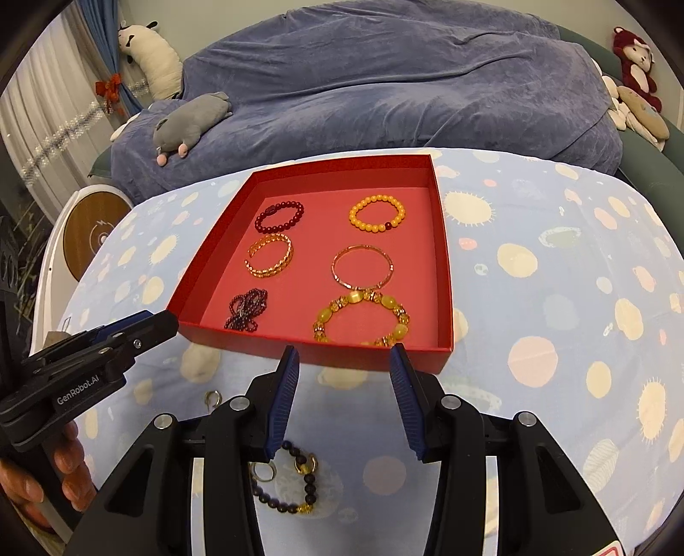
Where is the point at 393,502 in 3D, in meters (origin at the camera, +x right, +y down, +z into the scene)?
(0.034, 0.146, 0.134)

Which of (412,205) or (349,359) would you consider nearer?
(349,359)

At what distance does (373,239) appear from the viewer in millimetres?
277

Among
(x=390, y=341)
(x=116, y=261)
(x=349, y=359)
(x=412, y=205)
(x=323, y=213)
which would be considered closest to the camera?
(x=349, y=359)

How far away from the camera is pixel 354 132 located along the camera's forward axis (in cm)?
72.3

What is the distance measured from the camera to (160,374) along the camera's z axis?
226mm

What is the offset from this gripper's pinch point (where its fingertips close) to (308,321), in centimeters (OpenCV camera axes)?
(-3.2, -0.6, 10.3)

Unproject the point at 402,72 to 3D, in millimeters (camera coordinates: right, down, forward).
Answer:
(250, -905, 823)

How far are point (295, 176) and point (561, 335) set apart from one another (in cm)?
35.9

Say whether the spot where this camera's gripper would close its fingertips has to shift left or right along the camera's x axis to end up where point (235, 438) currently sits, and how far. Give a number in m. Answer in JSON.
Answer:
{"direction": "left", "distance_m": 0.031}

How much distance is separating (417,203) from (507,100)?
788 mm

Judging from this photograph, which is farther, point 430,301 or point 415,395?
point 430,301

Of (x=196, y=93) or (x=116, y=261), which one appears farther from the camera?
(x=196, y=93)

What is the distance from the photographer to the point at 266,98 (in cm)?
100.6

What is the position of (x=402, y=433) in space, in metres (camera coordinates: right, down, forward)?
(0.041, 0.102, 0.164)

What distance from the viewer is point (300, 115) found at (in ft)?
2.49

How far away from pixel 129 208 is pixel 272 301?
4.115ft

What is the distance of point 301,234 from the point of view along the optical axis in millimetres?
304

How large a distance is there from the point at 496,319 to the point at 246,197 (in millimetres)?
325

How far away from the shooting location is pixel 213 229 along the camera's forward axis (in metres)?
0.27

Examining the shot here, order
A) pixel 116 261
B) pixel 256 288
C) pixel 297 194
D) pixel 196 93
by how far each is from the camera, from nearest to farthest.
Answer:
pixel 256 288
pixel 297 194
pixel 116 261
pixel 196 93

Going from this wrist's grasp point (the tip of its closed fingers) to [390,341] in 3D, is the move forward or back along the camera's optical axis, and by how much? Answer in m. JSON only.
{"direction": "forward", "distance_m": 0.075}

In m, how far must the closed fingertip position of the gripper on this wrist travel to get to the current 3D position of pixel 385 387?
0.07

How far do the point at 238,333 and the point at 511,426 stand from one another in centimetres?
17.3

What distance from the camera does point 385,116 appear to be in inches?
26.98

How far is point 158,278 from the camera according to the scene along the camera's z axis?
0.32 m

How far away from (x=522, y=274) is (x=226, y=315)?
0.980 feet
